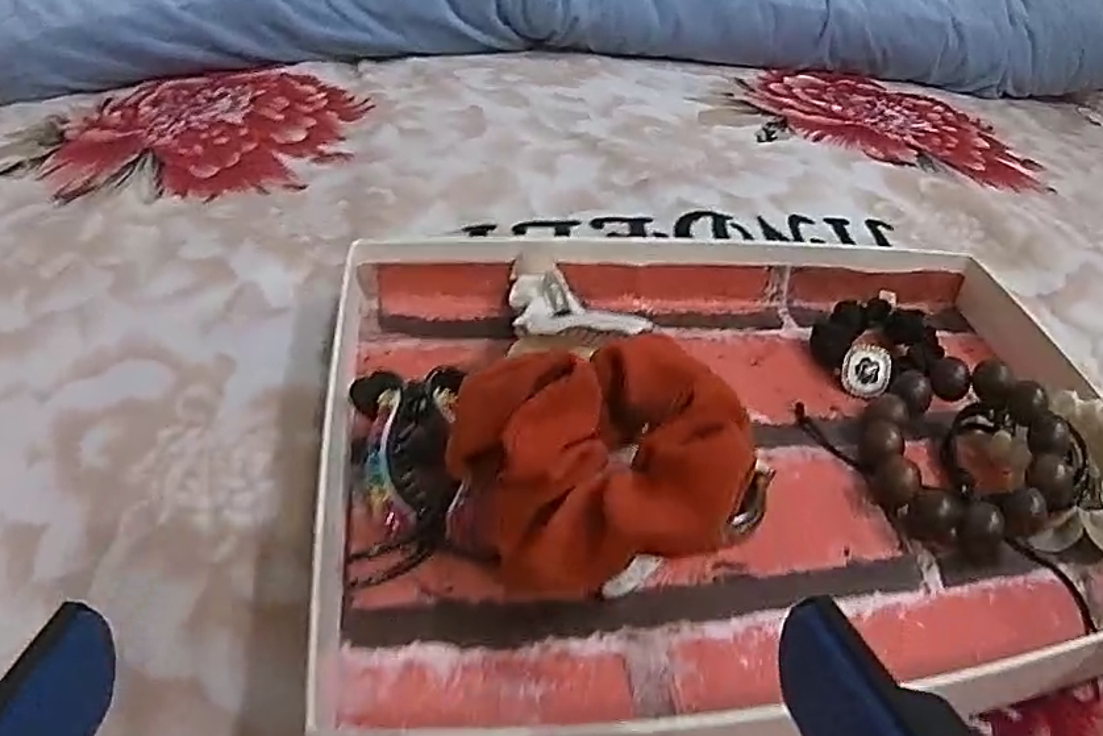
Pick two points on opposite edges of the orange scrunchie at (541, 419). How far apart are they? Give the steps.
Real size ≈ 5.9 cm
Edge pixels: (567, 352), (638, 555)
Size in pixels = √((638 − 567)² + (555 − 352)²) = 215 px
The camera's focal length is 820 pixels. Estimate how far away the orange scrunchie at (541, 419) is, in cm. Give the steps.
Distance = focal length × real size / size in pixels = 820 × 5.9 / 215 = 22.5 cm
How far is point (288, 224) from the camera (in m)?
0.448
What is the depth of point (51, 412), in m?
0.318
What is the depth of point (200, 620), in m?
0.236
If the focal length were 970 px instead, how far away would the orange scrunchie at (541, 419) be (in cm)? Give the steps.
Distance = focal length × real size / size in pixels = 970 × 5.9 / 215 = 26.6 cm
